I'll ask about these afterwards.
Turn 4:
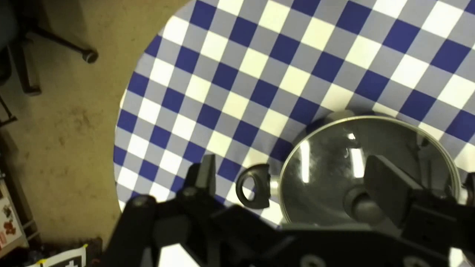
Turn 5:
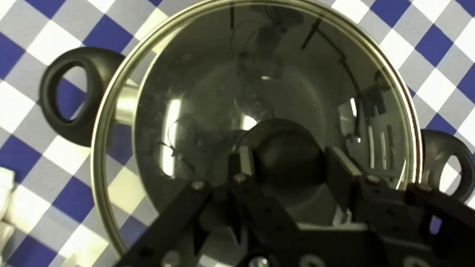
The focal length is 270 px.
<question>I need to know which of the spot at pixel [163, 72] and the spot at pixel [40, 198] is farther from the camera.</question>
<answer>The spot at pixel [40, 198].</answer>
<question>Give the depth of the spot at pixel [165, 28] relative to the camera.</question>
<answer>20.5cm.</answer>
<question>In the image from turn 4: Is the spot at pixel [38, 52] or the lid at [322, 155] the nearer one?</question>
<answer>The lid at [322, 155].</answer>
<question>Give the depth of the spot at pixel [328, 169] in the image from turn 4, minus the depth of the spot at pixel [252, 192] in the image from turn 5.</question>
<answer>32.4cm.</answer>
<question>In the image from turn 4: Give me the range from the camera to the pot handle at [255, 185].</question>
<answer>45.2cm.</answer>
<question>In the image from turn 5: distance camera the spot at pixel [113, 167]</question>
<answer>33.0cm.</answer>
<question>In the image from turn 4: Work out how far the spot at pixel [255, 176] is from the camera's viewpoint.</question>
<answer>44.6cm.</answer>
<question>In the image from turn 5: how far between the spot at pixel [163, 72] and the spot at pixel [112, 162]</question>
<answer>16.7cm.</answer>
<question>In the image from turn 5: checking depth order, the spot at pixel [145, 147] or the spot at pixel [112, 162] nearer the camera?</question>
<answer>The spot at pixel [145, 147].</answer>
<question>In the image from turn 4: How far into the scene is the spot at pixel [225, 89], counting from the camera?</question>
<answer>52.2cm.</answer>
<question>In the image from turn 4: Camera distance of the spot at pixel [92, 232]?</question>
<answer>171.8cm.</answer>
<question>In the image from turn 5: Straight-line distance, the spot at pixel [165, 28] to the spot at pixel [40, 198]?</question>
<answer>26.3cm.</answer>
